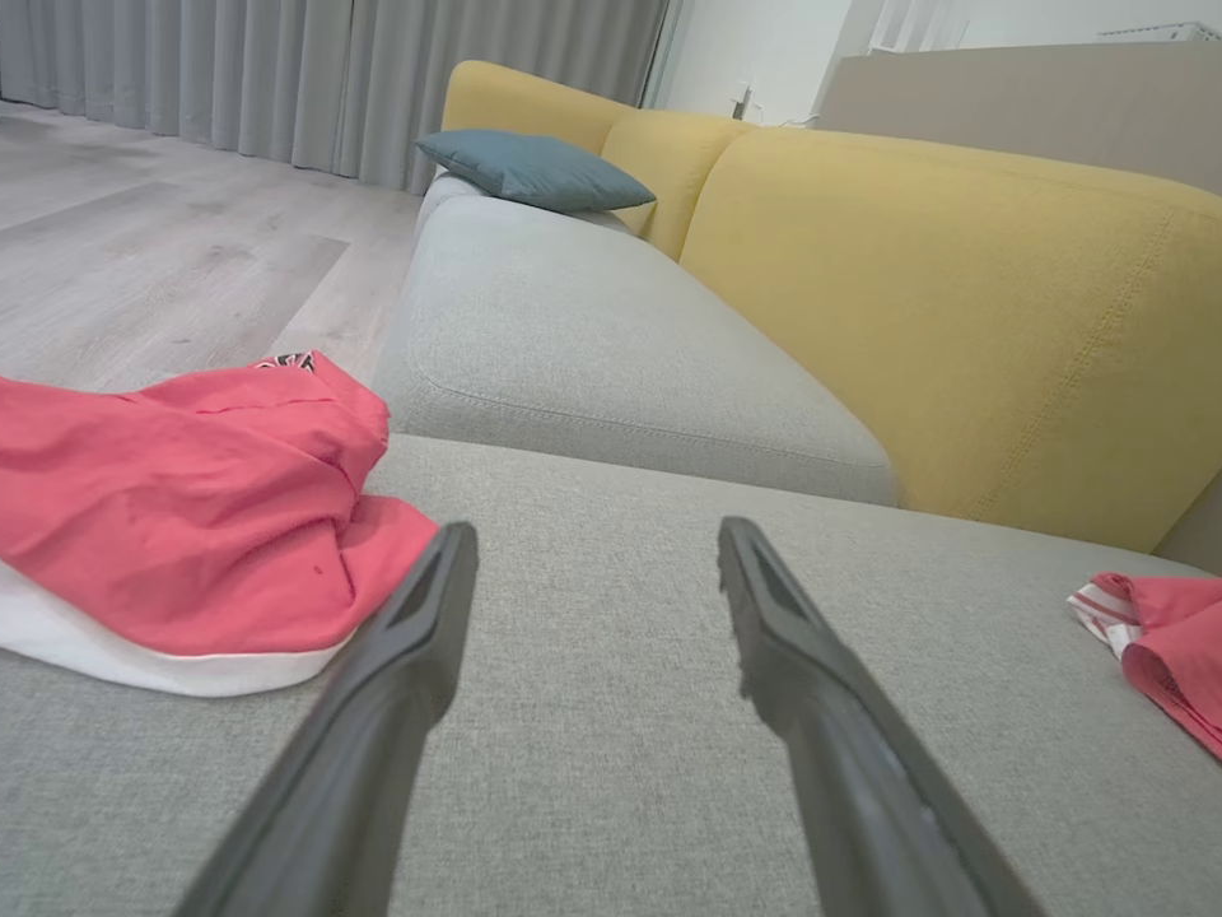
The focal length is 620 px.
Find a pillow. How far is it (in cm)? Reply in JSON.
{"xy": [533, 170], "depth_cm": 150.3}
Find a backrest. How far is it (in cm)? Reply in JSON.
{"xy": [1043, 310], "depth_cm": 60.1}
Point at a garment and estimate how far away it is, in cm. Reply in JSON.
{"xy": [138, 536], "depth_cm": 19.7}
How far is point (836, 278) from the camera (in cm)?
92.7
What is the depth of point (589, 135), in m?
2.533
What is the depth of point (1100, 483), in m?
0.637
